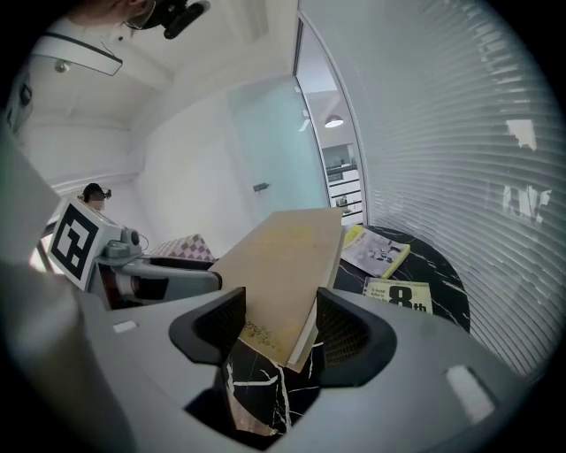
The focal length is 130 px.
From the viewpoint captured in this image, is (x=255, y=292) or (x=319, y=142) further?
(x=319, y=142)

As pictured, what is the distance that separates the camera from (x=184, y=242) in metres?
1.132

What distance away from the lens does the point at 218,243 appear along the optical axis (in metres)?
1.945

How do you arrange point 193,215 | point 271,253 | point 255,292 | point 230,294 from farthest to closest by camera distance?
1. point 193,215
2. point 271,253
3. point 255,292
4. point 230,294

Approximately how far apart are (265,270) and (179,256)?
133.3 centimetres

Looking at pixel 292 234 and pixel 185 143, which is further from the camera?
pixel 185 143

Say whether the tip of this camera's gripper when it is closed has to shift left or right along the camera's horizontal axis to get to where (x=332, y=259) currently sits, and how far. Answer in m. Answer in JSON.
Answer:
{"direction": "right", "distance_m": 0.053}

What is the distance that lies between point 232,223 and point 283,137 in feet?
4.296

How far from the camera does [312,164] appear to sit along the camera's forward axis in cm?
155.3

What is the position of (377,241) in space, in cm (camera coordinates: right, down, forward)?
(37.4, 7.0, 46.2)

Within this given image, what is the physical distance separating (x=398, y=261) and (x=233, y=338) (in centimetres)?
48.6

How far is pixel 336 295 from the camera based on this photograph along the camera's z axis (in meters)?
0.074

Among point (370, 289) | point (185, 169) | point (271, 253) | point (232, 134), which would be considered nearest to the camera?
point (271, 253)

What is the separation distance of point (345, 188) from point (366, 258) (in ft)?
5.920

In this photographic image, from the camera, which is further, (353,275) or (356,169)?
(356,169)

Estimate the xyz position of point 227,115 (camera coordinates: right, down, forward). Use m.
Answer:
(-0.685, -1.353, 1.336)

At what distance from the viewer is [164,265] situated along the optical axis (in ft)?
0.472

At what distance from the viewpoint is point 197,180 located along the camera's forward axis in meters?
1.613

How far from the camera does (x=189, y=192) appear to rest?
65.80 inches

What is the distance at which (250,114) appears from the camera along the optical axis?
52.73 inches

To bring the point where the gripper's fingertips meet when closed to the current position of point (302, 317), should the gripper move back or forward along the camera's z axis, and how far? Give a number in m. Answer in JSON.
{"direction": "back", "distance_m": 0.022}

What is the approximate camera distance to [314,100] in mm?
1971

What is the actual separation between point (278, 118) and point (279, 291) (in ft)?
5.984

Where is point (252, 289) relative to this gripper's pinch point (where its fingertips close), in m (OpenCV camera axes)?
(-0.019, 0.005, 0.001)

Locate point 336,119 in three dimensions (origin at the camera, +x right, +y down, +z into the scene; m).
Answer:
(1.355, -2.625, 2.721)

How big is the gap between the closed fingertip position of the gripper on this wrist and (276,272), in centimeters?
1.2

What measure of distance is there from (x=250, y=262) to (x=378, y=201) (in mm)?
821
